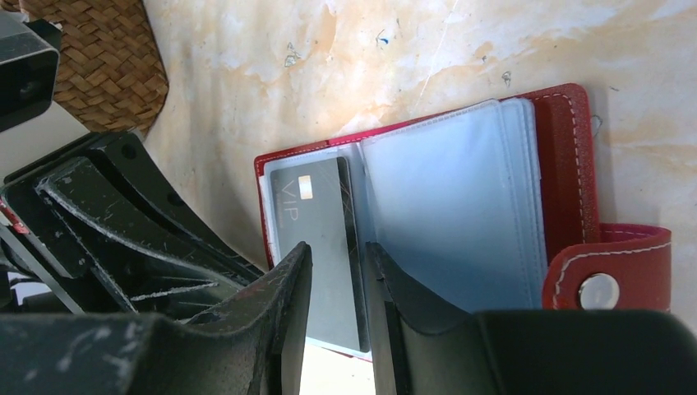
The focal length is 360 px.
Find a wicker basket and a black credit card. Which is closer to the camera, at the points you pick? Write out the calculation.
Wicker basket: pixel (112, 88), depth: about 24.7 cm
Black credit card: pixel (311, 187), depth: about 16.5 cm
Depths: 16.5 < 24.7
Closer: black credit card
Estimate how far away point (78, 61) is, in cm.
23.0
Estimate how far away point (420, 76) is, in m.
0.136
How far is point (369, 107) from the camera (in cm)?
15.3
